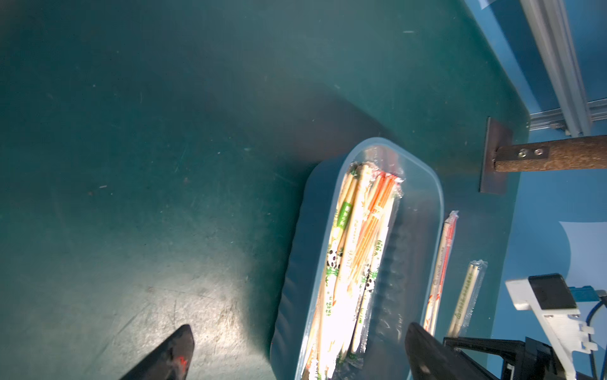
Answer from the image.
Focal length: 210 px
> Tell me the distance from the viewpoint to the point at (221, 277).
0.180 metres
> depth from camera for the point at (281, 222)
0.205 metres
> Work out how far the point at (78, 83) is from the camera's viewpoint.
0.127 metres
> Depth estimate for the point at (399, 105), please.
0.277 metres
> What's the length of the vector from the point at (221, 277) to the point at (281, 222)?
0.068 metres
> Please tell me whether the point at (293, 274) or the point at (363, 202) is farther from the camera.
The point at (363, 202)
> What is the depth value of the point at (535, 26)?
0.324 metres
